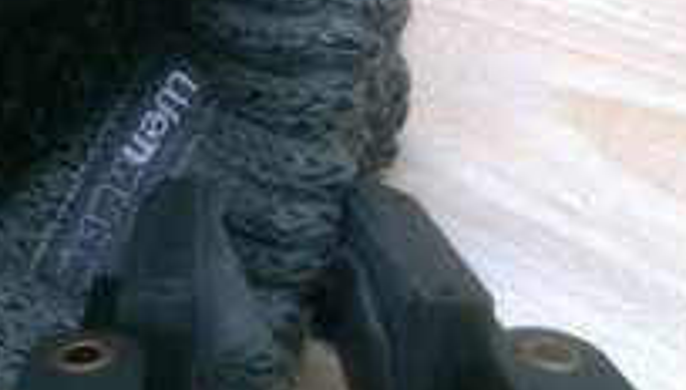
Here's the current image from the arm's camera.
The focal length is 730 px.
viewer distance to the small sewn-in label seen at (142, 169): 98 mm.
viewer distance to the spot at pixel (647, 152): 142 mm.
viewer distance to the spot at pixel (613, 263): 134 mm.
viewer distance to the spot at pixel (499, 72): 148 mm.
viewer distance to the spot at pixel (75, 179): 95 mm.
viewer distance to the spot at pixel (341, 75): 97 mm.
